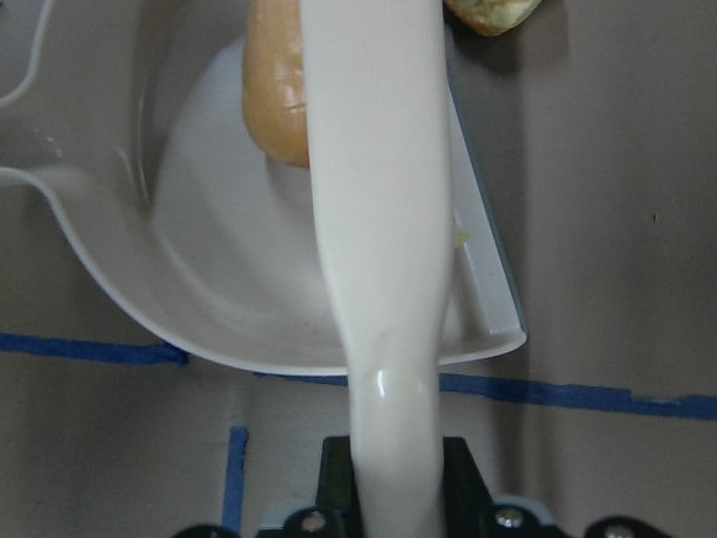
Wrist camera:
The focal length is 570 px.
Query: What's the camera's distance to the spot at <620, 166>, in cm? Number only.
Result: 27
Query: camera to the spot at <621, 373> distance pls
Report lengths in cm. Number only.
Result: 25
Query: What's the straight distance from the spot at <621, 373> over to the spot at <405, 216>, in cm? Number only.
Result: 16
Query: distance from camera to the spot at <542, 314>, in cm? Number only.
Result: 27
Query: When you look at this picture and think about how far things are from the camera, which would you say is nearer, the spot at <405, 216> or the spot at <78, 495>?
Result: spot at <405, 216>
Query: How far does the camera sit from the spot at <593, 421>, in cm? Number only.
Result: 25
